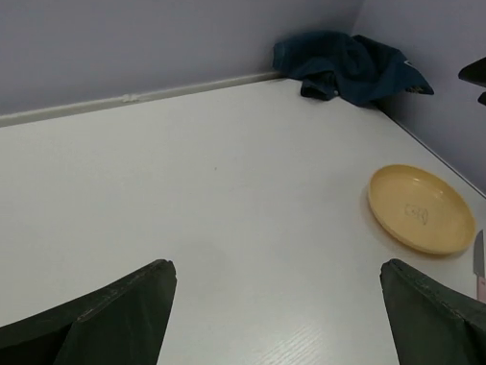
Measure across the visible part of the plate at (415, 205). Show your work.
Actual size ≈ 19.4 cm
Opposite edges: (370, 185), (474, 237)
Apparent size = √((474 - 370)² + (237 - 185)²) = 116 px
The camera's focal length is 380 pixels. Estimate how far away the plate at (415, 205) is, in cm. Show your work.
Distance from the camera = focal length × actual size / apparent size = 380 × 19.4 / 116 = 63.6 cm
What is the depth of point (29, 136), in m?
0.533
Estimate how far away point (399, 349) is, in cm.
12.8
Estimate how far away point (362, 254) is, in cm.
56.1
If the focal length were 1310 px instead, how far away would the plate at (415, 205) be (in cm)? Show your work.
Distance from the camera = focal length × actual size / apparent size = 1310 × 19.4 / 116 = 219.1 cm
